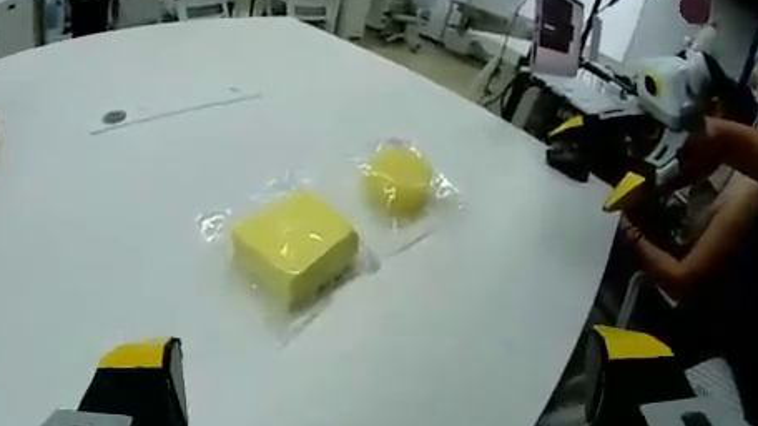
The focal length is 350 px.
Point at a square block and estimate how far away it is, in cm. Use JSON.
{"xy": [293, 245], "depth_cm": 26.2}
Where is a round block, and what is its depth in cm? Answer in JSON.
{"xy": [398, 178], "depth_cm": 37.7}
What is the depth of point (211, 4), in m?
2.203
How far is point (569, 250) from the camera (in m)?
0.408
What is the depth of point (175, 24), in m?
0.817
